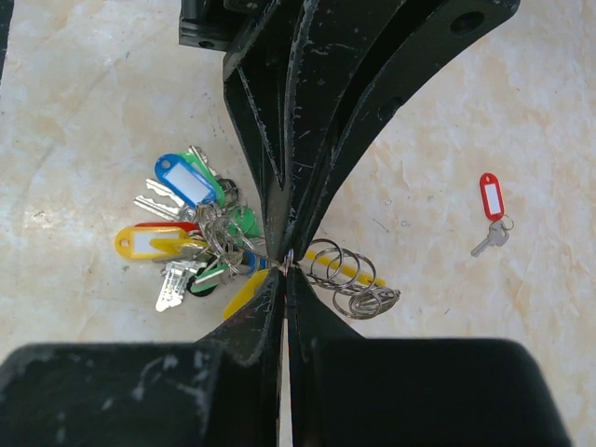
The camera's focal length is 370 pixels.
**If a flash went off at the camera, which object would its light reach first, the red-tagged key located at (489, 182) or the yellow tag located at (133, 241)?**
the yellow tag

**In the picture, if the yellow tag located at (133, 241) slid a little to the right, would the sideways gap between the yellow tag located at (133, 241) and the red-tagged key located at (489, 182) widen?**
no

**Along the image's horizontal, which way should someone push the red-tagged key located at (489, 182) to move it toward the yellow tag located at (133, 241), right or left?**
left

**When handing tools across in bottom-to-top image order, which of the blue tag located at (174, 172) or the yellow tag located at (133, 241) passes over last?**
the blue tag

